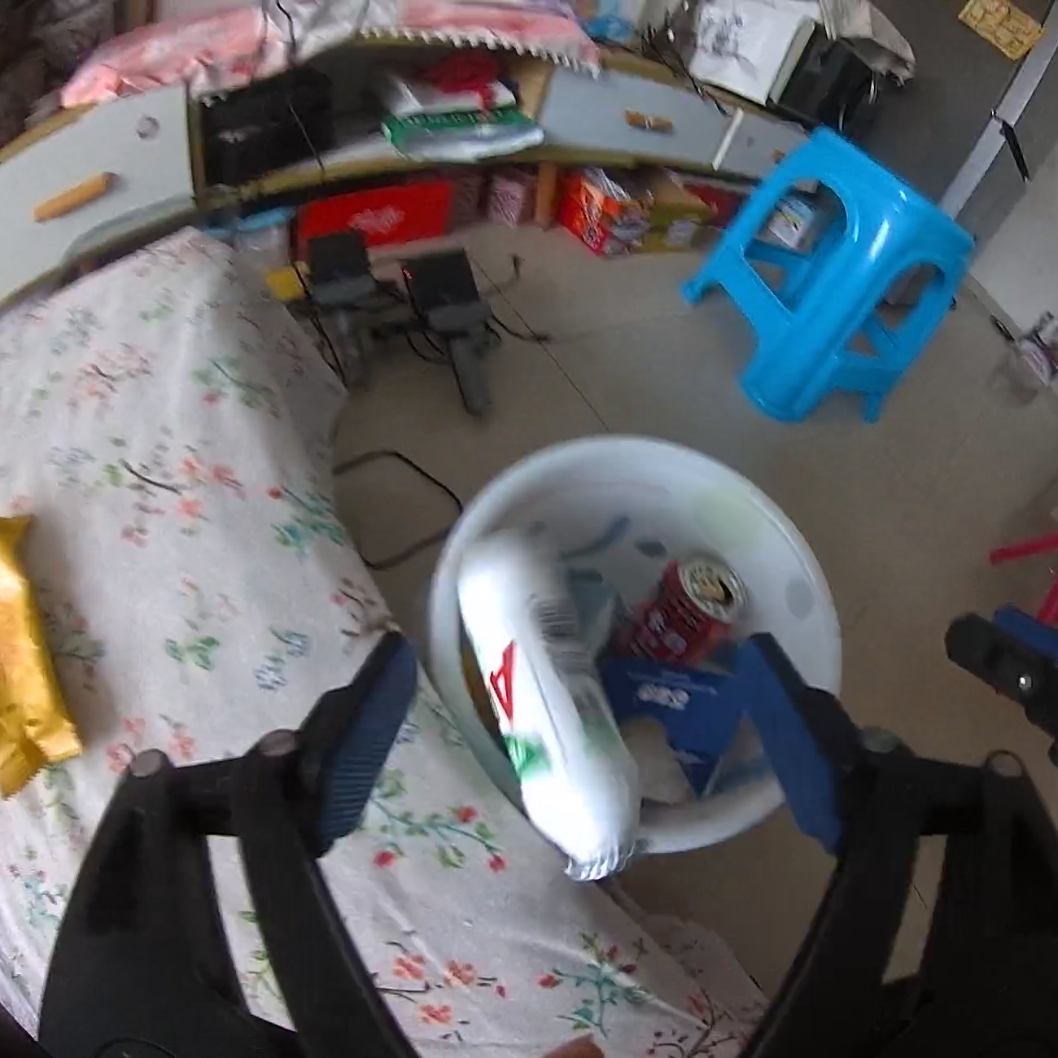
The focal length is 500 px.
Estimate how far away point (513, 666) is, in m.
0.157
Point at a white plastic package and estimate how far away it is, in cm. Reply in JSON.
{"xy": [550, 701], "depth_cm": 14.8}
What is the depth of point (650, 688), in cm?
25.2
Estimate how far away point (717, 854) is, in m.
0.421
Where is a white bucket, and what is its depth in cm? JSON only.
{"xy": [806, 587], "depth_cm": 23.2}
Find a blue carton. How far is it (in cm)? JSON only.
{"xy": [676, 701], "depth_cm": 24.0}
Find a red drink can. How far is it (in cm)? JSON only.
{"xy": [692, 611], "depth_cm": 24.9}
